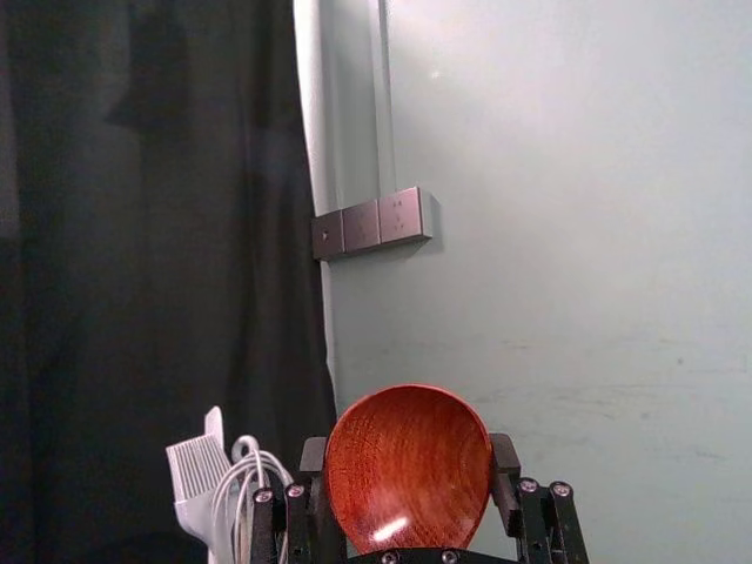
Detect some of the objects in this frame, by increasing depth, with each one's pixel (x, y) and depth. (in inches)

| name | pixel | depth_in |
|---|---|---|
| white whisk | [250, 469] | 10.0 |
| white pastry brush | [197, 465] | 10.4 |
| black curtain | [158, 270] | 32.2 |
| grey wall socket | [403, 216] | 32.4 |

